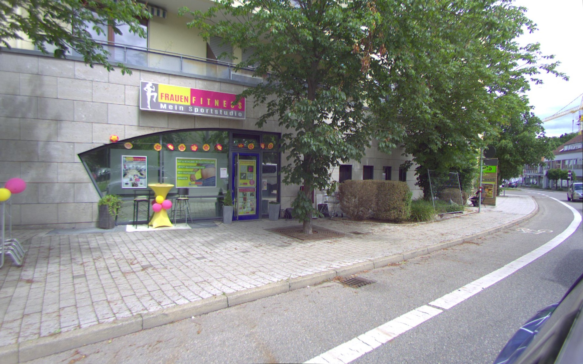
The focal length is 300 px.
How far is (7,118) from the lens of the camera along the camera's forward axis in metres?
7.22

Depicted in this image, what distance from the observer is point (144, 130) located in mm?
8394

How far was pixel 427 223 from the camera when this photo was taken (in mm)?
10514

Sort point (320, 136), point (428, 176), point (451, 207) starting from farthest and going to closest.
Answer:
point (451, 207), point (428, 176), point (320, 136)

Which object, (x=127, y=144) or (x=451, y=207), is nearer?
(x=127, y=144)

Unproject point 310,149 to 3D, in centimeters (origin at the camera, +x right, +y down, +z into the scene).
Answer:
(46, -57, 617)

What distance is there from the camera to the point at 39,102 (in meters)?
7.43

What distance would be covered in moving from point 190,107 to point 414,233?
24.2 ft

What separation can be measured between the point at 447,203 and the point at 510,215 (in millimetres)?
2546

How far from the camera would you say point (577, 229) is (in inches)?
382

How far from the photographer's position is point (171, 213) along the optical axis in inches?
351

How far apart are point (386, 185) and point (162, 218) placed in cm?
723

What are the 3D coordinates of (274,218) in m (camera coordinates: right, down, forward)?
(-0.42, 1.29, 10.04)

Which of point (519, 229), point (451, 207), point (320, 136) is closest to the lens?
point (320, 136)

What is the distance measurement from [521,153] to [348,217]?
1075 inches

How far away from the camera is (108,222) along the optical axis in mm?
7757

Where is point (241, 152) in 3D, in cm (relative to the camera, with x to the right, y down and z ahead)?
(-152, -83, 987)

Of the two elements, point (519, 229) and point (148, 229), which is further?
point (519, 229)

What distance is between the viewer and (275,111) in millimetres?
8421

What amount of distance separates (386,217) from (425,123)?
3.59 metres

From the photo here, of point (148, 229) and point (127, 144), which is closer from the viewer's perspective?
point (148, 229)

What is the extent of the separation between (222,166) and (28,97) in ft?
16.5

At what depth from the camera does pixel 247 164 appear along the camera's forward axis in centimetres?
1012
